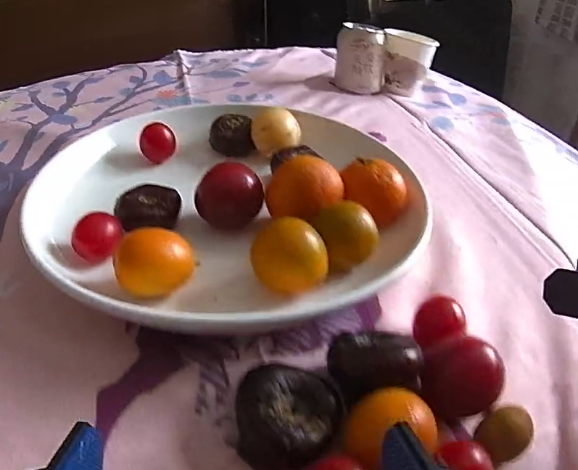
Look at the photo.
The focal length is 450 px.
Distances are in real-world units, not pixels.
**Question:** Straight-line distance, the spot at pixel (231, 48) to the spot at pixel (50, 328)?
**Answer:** 118.1 cm

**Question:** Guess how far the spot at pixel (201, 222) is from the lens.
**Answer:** 28.3 cm

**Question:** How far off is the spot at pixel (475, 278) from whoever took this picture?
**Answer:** 27.2 cm

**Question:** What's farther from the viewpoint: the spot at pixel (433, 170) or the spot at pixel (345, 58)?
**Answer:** The spot at pixel (345, 58)

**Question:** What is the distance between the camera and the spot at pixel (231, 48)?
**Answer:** 122.4 cm

